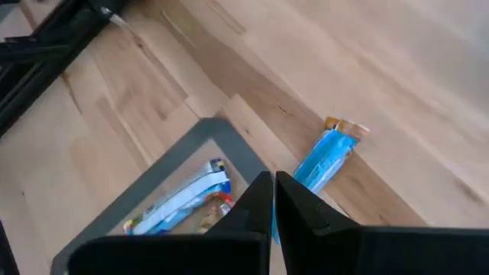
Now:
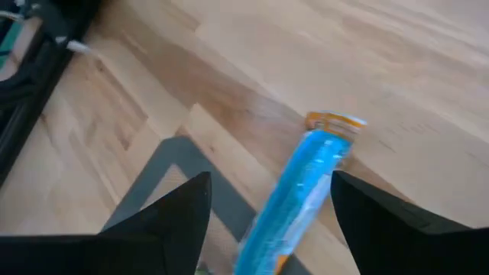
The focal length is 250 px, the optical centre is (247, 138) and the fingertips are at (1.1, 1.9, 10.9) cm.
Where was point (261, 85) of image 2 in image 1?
[293, 90]
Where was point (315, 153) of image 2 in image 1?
[334, 145]
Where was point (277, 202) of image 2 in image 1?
[304, 174]
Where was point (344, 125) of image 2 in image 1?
[355, 130]
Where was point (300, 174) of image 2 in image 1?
[322, 158]
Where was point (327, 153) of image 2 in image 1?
[342, 146]
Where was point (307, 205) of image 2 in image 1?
[324, 177]
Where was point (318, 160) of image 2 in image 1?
[335, 149]
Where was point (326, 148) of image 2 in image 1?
[341, 143]
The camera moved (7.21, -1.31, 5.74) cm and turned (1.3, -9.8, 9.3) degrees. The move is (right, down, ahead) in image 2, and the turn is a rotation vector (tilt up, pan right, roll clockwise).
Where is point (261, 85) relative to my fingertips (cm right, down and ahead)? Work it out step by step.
In image 1: (293, 90)
Lens distortion: small
Corrected for the turn = (293, 90) rotated by (-1.3, 9.8, -9.3) degrees = (330, 83)
Shift in x = 330 − 261 = 69 px
Pixels from centre = 330 − 247 = 83 px
Depth = (focal length × move right − pixels from centre × move ahead) ÷ shift = (250 × 7.21 − 83 × 5.74) ÷ 69 = (1802.5 − 476.42) ÷ 69 = 1326.08 ÷ 69 = 19.2 cm
Right of the camera = (x − centre x) × depth ÷ focal length = (261 − 247) × 19.2 ÷ 250 = 1.1 cm
Down from the camera = (y − centre y) × depth ÷ focal length = (85 − 138) × 19.2 ÷ 250 = -4.1 cm
From the fingertips = (right, down, depth) − fingertips = (1.1, -4.1, 19.2) − (1.1, 1.9, 10.9) = (0.0, -6.0, 8.3) cm
Between the fingers? no
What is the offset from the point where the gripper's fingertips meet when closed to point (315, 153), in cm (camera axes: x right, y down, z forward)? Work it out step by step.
In image 1: (334, 145)
Lens distortion: small
Corrected for the turn = (334, 145) rotated by (-1.3, 9.8, -9.3) degrees = (386, 133)
Shift in x = 386 − 315 = 71 px
Pixels from centre = 386 − 247 = 139 px
Depth = (focal length × move right − pixels from centre × move ahead) ÷ shift = (250 × 7.21 − 139 × 5.74) ÷ 71 = (1802.5 − 797.86) ÷ 71 = 1004.64 ÷ 71 = 14.1 cm
Right of the camera = (x − centre x) × depth ÷ focal length = (315 − 247) × 14.1 ÷ 250 = 3.8 cm
Down from the camera = (y − centre y) × depth ÷ focal length = (153 − 138) × 14.1 ÷ 250 = 0.8 cm
From the fingertips = (right, down, depth) − fingertips = (3.8, 0.8, 14.1) − (1.1, 1.9, 10.9) = (2.7, -1.1, 3.2) cm
Between the fingers? no
